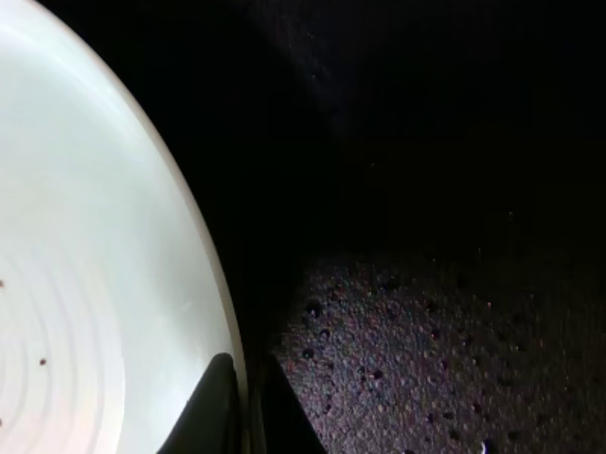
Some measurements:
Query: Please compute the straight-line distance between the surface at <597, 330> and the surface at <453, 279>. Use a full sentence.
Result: The distance from the surface at <597, 330> to the surface at <453, 279> is 0.032 m.
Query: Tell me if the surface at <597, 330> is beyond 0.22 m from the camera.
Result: no
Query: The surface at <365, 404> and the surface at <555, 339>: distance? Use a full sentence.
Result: The surface at <365, 404> and the surface at <555, 339> are 0.045 m apart.
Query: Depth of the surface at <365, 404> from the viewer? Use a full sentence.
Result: The depth of the surface at <365, 404> is 0.125 m.
